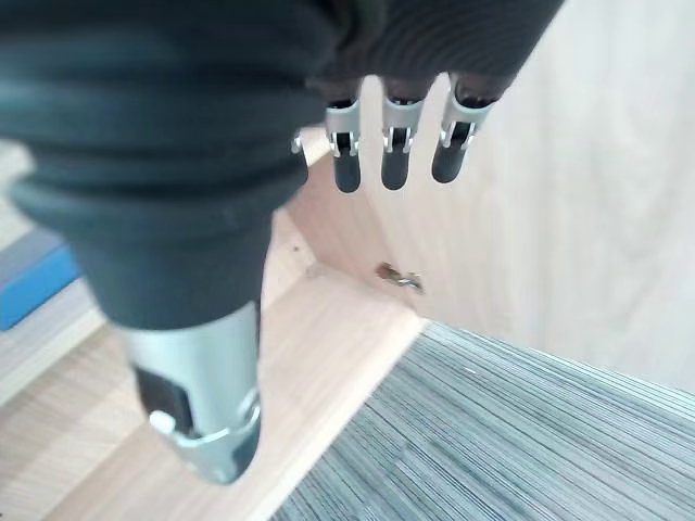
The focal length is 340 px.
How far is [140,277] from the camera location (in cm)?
7.5

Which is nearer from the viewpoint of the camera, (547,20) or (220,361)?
(547,20)

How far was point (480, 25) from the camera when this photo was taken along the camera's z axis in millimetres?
76

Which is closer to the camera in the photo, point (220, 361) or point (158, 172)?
point (158, 172)

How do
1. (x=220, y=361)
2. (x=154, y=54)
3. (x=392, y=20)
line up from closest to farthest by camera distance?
(x=154, y=54), (x=392, y=20), (x=220, y=361)

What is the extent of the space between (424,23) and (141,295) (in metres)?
0.09

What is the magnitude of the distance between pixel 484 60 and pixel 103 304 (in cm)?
11.7

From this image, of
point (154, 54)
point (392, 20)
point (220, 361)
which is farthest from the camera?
point (220, 361)

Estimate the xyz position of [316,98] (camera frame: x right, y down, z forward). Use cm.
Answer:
(-0.3, -3.6, 6.9)

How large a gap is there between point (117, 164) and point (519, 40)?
92mm

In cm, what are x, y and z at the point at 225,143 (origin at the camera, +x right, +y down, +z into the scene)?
(-1.9, -2.4, 6.2)

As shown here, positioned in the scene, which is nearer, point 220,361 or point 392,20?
point 392,20

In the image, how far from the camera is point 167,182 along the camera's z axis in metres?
0.06

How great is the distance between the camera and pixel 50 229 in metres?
0.07

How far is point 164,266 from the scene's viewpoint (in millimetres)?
72

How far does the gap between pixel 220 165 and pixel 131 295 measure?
0.133 feet

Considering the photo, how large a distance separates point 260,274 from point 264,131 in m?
0.05

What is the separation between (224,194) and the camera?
67 millimetres

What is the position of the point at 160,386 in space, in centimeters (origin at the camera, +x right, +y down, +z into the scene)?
(-5.4, 3.5, 10.9)

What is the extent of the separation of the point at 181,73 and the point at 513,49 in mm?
79

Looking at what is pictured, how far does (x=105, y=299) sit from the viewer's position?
8.6 centimetres

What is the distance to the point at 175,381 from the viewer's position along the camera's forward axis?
0.356 feet

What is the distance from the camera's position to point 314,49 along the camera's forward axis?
0.06 metres
